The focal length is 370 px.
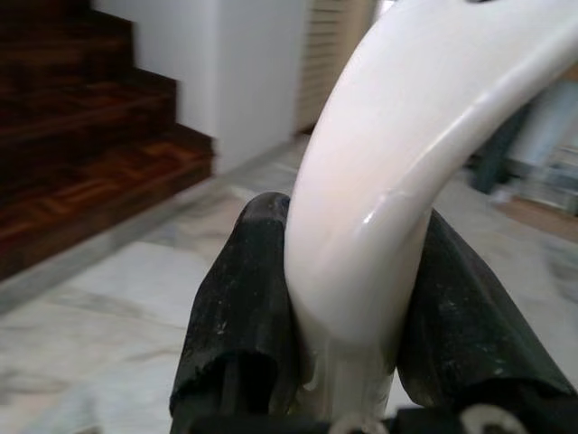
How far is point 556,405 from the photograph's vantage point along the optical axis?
66 millimetres

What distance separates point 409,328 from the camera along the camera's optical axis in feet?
0.21

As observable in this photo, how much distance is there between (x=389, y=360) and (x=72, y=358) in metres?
0.97

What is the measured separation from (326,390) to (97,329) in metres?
0.97

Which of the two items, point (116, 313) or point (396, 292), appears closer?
point (396, 292)

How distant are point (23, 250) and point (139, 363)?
1.220ft

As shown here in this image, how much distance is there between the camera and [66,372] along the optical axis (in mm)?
815

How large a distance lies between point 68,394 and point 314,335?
0.95 m

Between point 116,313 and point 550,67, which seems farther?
point 116,313

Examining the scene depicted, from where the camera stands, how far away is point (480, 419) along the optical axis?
0.07 m

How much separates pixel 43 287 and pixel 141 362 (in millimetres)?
334

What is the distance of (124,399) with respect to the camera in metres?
0.79

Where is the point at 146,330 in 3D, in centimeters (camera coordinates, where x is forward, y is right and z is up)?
(89.3, -34.7, -29.0)

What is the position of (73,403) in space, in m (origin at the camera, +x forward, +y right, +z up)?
(0.784, -0.462, -0.412)

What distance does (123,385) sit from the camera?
808mm

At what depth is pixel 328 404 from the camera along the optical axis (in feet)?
0.21

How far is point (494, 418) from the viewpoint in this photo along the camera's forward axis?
67 mm

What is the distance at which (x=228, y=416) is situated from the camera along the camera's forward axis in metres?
0.07

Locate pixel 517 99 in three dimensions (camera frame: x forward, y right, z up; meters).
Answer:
(0.066, 0.041, 0.020)

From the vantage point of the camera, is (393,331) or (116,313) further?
(116,313)

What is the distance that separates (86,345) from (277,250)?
3.169ft
